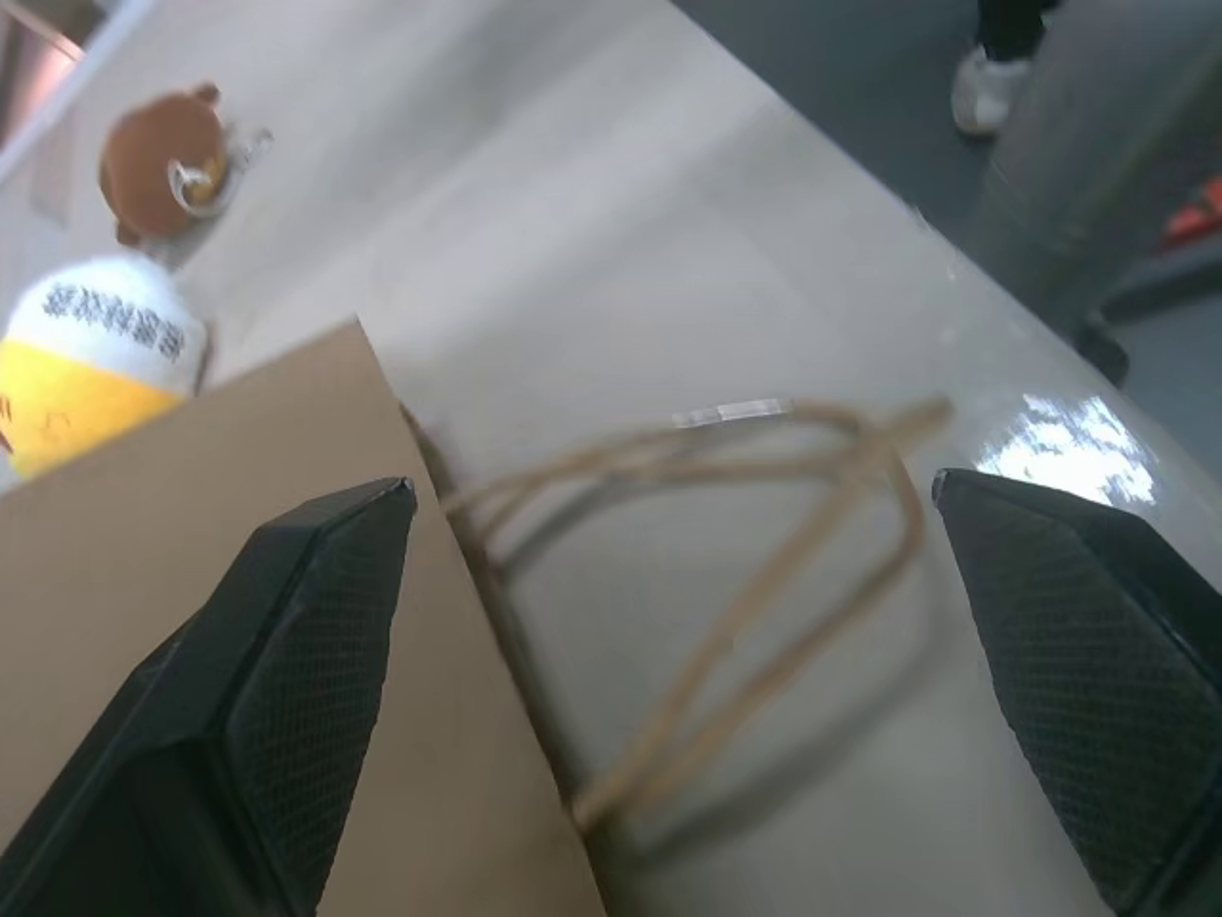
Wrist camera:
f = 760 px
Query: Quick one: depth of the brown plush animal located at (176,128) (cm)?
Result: That's 35.0 cm.
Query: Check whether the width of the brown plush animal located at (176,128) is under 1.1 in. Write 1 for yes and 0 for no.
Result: 0
